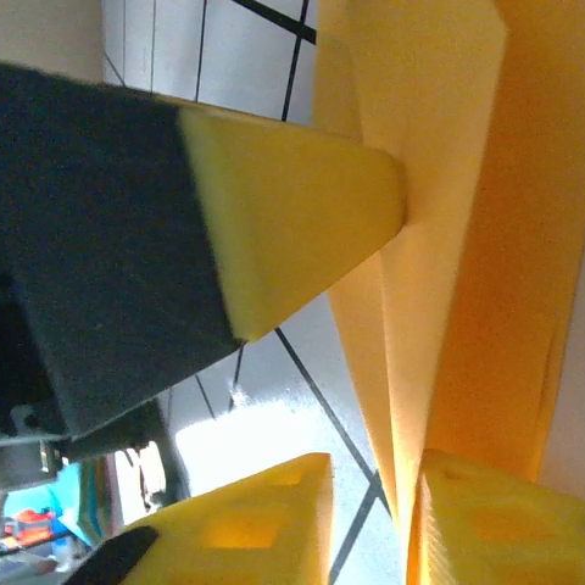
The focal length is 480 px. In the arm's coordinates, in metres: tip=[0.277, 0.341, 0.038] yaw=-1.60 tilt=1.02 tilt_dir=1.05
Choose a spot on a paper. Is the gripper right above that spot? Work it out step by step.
Paper: pixel (506, 243)
Going straight down, the gripper lands at: (432, 456)
Offset right in the picture ≈ 0.016 m
Offset up in the picture ≈ 0.044 m
Picture right, in the arm's axes = (cos(yaw), sin(yaw)) = (cos(-1.60), sin(-1.60)) = (-0.029, -1.000)
Picture up, in the arm's axes = (-sin(yaw), cos(yaw)) = (1.000, -0.029)
Move = offset right × picture right + offset up × picture up = 0.016 × (-0.029, -1.000) + 0.044 × (1.000, -0.029) = (0.044, -0.017) m
New position = tip + move = (0.277, 0.341) + (0.044, -0.017) = (0.321, 0.324) m
Distance to move = √(0.044² + (-0.017)²) = 0.047 m
Lined up (within 0.02 m)? 0.047 ≥ 0.02, so no
